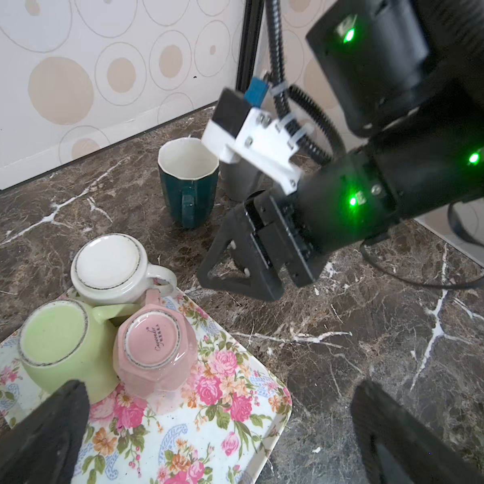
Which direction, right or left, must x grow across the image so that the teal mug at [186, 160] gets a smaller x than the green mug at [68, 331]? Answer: Left
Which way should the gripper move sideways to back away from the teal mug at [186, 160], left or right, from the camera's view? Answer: Right
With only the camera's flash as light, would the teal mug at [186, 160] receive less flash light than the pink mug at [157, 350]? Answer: Yes
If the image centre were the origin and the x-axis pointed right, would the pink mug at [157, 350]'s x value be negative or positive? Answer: Negative
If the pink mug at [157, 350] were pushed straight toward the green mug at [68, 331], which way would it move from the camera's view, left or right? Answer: Left
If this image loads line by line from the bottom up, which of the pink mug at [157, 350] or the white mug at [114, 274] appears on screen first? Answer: The pink mug
